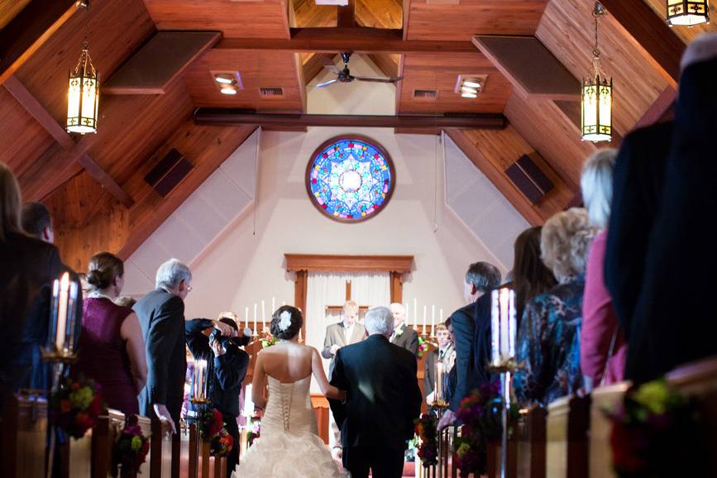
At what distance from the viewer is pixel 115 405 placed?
4.51m

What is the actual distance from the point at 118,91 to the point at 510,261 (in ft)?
21.4

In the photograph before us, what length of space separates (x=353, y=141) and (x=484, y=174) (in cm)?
210

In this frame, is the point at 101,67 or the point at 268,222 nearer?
the point at 101,67

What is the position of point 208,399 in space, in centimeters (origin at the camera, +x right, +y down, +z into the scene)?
(-96, 103, 662)

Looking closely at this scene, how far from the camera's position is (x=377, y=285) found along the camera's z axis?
1523cm

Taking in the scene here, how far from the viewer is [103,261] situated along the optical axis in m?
4.68

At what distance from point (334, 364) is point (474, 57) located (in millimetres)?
5843

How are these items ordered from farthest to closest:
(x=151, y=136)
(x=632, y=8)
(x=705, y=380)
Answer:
(x=151, y=136)
(x=632, y=8)
(x=705, y=380)

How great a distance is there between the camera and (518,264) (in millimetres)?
3916

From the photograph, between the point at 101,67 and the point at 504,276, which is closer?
the point at 101,67

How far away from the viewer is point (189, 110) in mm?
14180

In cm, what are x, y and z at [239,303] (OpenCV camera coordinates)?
(-177, 95, 1523)

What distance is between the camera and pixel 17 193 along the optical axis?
10.7 ft

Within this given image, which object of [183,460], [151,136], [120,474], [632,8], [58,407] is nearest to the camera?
[58,407]

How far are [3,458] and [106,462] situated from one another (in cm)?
99

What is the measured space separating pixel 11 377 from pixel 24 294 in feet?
0.86

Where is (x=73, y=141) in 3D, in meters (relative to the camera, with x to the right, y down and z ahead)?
(-3.08, -1.05, 11.08)

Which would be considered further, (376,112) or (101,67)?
(376,112)

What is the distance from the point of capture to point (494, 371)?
11.2 feet

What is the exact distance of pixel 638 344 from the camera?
216 centimetres

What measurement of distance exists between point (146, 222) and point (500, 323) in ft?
37.1

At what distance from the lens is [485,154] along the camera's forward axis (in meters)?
14.4
